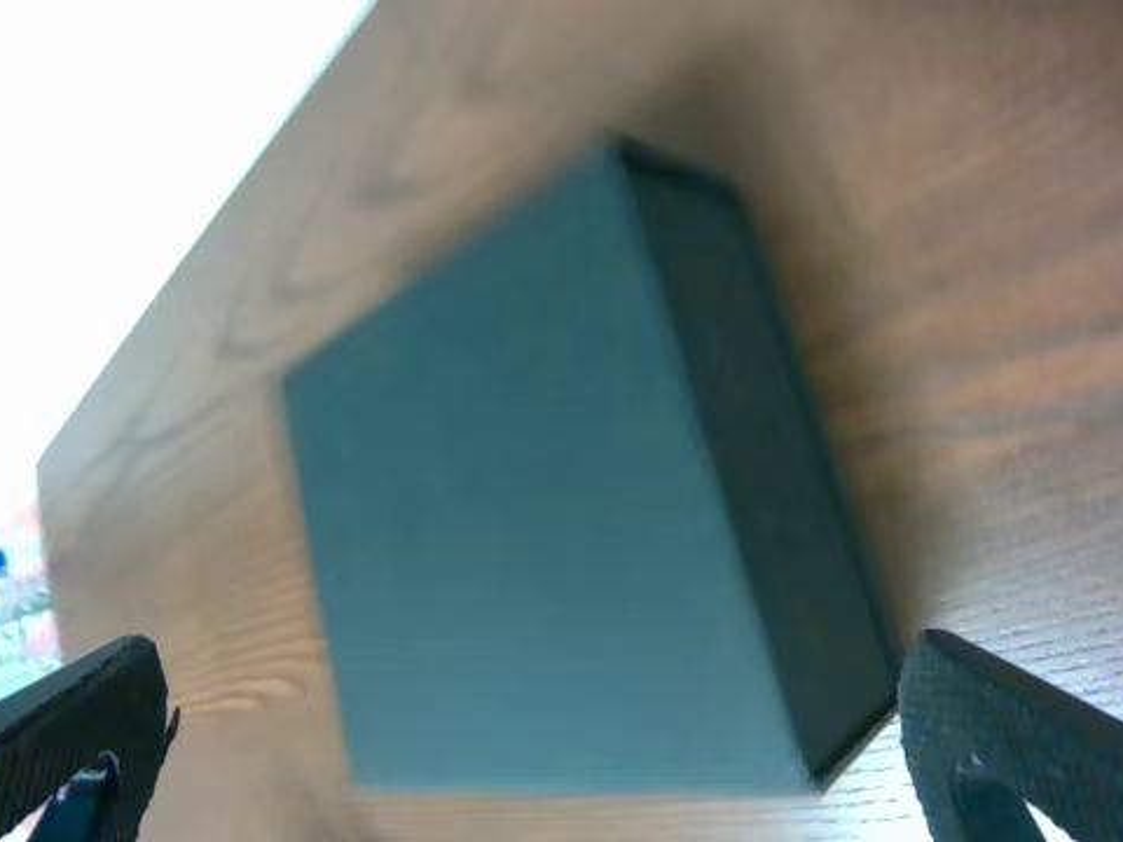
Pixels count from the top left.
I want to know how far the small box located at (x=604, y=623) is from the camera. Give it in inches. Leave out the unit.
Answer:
8.5
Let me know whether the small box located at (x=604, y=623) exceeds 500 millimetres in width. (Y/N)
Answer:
N.
